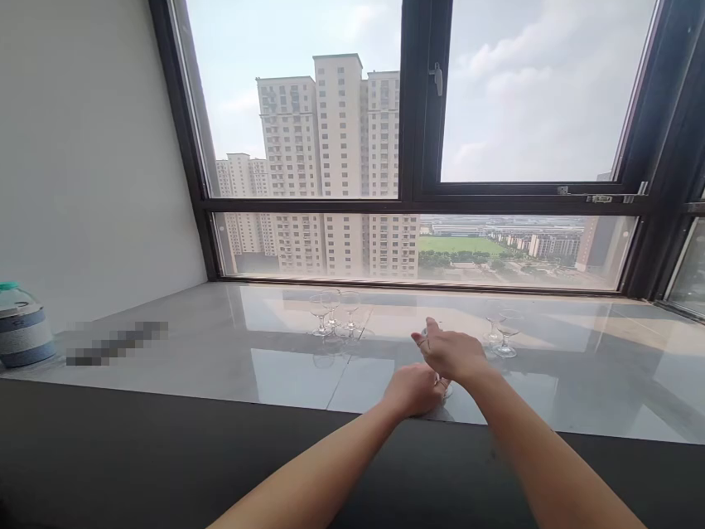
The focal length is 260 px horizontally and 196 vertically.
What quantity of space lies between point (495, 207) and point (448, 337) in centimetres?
76.0

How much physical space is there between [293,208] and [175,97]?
0.618 metres

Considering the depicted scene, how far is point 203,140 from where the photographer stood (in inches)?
41.72

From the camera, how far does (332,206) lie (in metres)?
1.118

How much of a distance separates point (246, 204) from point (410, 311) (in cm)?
92.4

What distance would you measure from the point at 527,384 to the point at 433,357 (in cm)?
114.3

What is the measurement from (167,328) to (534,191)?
1270 mm

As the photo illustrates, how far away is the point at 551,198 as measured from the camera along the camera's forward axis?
82.4 cm

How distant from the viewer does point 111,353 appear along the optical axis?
0.827 meters

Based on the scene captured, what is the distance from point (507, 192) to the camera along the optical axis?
2.777ft

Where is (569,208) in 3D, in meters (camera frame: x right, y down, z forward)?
(0.788, -0.271, 0.826)

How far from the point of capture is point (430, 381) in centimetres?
43.9

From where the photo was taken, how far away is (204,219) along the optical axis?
1184 mm

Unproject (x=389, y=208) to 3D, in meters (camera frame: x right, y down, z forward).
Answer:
(0.143, -0.280, 0.943)

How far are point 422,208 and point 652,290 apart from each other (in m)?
0.937

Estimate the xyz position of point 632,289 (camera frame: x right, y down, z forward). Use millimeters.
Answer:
(1069, 129, 851)

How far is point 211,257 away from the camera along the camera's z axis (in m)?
1.282

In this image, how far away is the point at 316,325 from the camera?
2.517 ft
